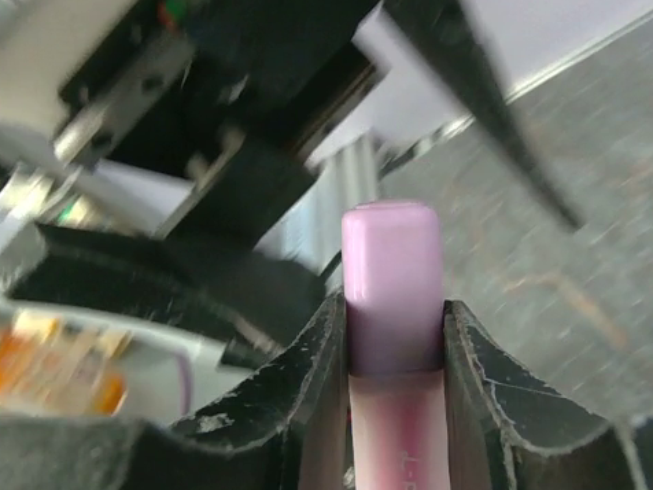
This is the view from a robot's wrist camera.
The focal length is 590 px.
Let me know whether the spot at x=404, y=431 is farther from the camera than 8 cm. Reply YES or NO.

YES

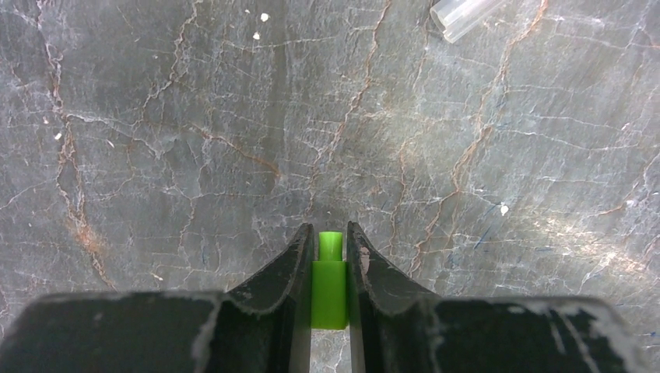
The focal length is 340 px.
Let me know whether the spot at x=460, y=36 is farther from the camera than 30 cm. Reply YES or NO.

NO

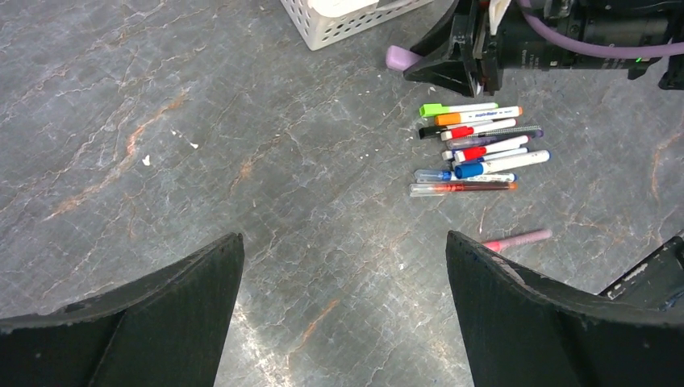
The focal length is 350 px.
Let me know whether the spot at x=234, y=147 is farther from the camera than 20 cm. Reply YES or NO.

YES

